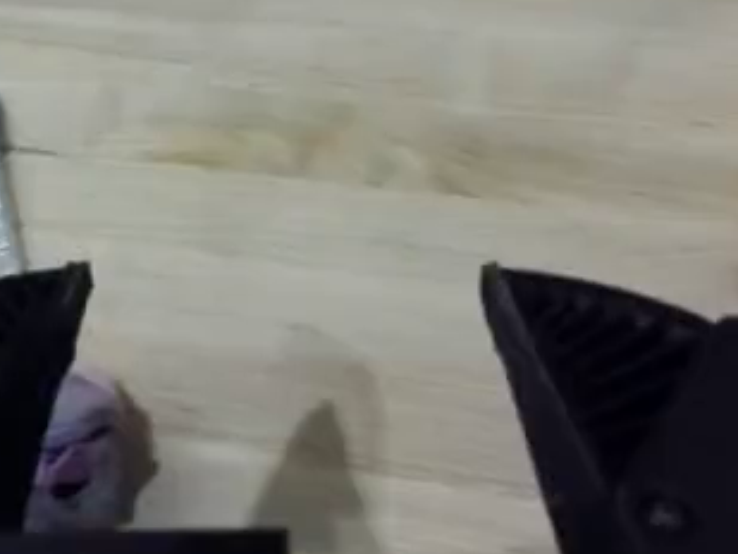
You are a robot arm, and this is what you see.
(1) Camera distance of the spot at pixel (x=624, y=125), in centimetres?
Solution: Approximately 44.2 cm
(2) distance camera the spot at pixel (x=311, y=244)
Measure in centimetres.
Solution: Approximately 43.1 cm
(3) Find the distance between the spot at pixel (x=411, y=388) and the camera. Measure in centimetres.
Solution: Approximately 40.8 cm
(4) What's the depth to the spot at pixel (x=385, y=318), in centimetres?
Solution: Approximately 41.8 cm
